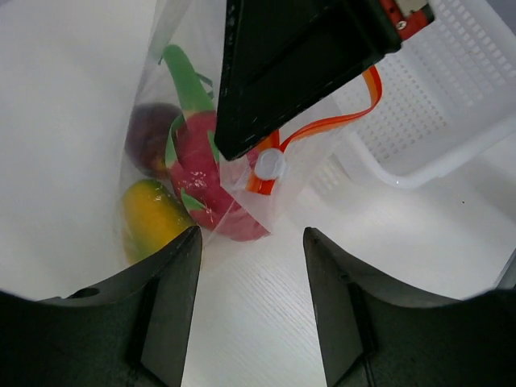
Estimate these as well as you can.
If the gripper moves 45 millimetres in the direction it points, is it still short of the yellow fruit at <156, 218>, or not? Yes.
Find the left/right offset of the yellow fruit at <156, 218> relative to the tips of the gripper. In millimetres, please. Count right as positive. -93
